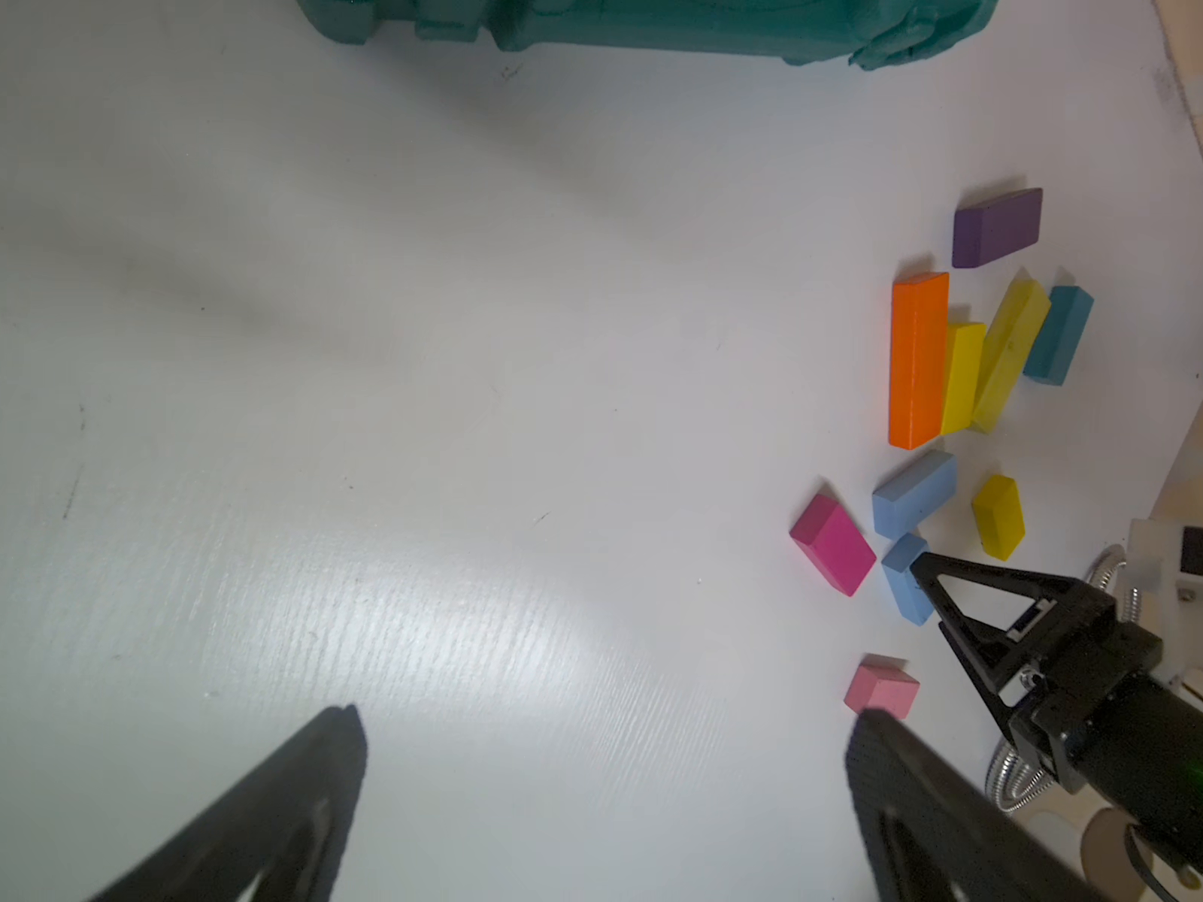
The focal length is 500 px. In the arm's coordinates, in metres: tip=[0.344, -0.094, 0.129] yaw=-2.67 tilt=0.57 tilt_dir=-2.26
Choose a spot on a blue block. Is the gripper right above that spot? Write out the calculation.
Blue block: at (1046, 367)
Spot straight below the gripper: (455, 523)
Error right in the picture ≈ 0.400 m
Error up in the picture ≈ 0.036 m
Picture right, in the arm's axes = (cos(yaw), sin(yaw)) = (cos(-2.67), sin(-2.67)) = (-0.891, -0.454)
Picture up, in the arm's axes = (-sin(yaw), cos(yaw)) = (0.454, -0.891)
Move = error right × picture right + error up × picture up = 0.400 × (-0.891, -0.454) + 0.036 × (0.454, -0.891) = (-0.340, -0.214) m
New position = tip + move = (0.344, -0.094) + (-0.340, -0.214) = (0.004, -0.308) m
Length of the move = √((-0.340)² + (-0.214)²) = 0.402 m
Lined up (within 0.02 m)? 0.402 ≥ 0.02, so no
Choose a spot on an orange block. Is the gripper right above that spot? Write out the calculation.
Orange block: at (921, 295)
Spot straight below the gripper: (455, 523)
Error right in the picture ≈ 0.243 m
Error up in the picture ≈ 0.079 m
Picture right, in the arm's axes = (cos(yaw), sin(yaw)) = (cos(-2.67), sin(-2.67)) = (-0.891, -0.454)
Picture up, in the arm's axes = (-sin(yaw), cos(yaw)) = (0.454, -0.891)
Move = error right × picture right + error up × picture up = 0.243 × (-0.891, -0.454) + 0.079 × (0.454, -0.891) = (-0.181, -0.181) m
New position = tip + move = (0.344, -0.094) + (-0.181, -0.181) = (0.163, -0.275) m
Length of the move = √((-0.181)² + (-0.181)²) = 0.256 m
Lined up (within 0.02 m)? 0.256 ≥ 0.02, so no
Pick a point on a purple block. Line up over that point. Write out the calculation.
Purple block: at (996, 227)
Spot straight below the gripper: (455, 523)
Error right in the picture ≈ 0.300 m
Error up in the picture ≈ 0.114 m
Picture right, in the arm's axes = (cos(yaw), sin(yaw)) = (cos(-2.67), sin(-2.67)) = (-0.891, -0.454)
Picture up, in the arm's axes = (-sin(yaw), cos(yaw)) = (0.454, -0.891)
Move = error right × picture right + error up × picture up = 0.300 × (-0.891, -0.454) + 0.114 × (0.454, -0.891) = (-0.216, -0.238) m
New position = tip + move = (0.344, -0.094) + (-0.216, -0.238) = (0.128, -0.332) m
Length of the move = √((-0.216)² + (-0.238)²) = 0.321 m
Already lined up (within 0.02 m)? 0.321 ≥ 0.02, so no
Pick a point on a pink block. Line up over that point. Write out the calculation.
Pink block: at (826, 534)
Spot straight below the gripper: (455, 523)
Error right in the picture ≈ 0.192 m
Error up in the picture ≈ -0.039 m
Picture right, in the arm's axes = (cos(yaw), sin(yaw)) = (cos(-2.67), sin(-2.67)) = (-0.891, -0.454)
Picture up, in the arm's axes = (-sin(yaw), cos(yaw)) = (0.454, -0.891)
Move = error right × picture right + error up × picture up = 0.192 × (-0.891, -0.454) + (-0.039) × (0.454, -0.891) = (-0.189, -0.052) m
New position = tip + move = (0.344, -0.094) + (-0.189, -0.052) = (0.155, -0.146) m
Length of the move = √((-0.189)² + (-0.052)²) = 0.196 m
Already lined up (within 0.02 m)? 0.196 ≥ 0.02, so no
